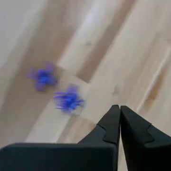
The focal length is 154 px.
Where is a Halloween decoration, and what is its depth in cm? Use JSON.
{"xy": [67, 100], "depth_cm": 18.1}
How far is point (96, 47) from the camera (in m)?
0.19
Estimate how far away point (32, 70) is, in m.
0.16
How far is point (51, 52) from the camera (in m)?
0.17
